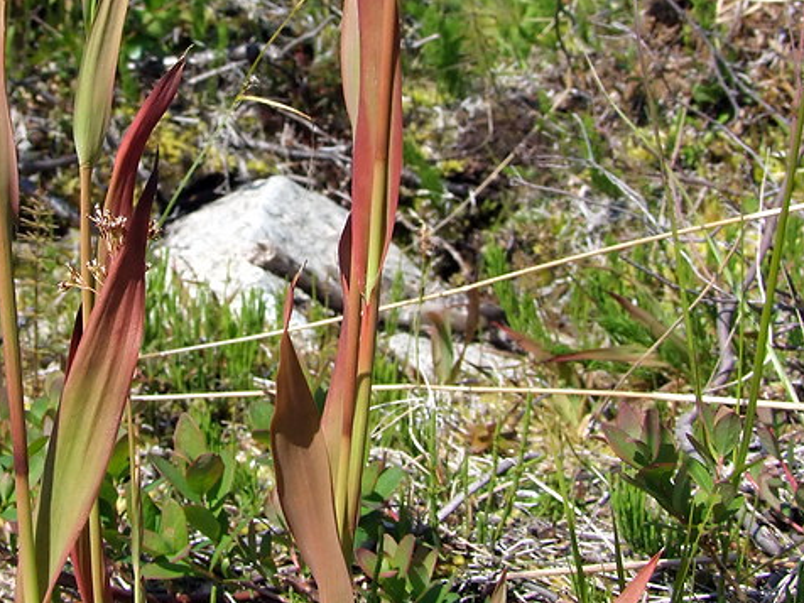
So how far away from us is the gray stone in this picture? -> Approximately 26.8in.
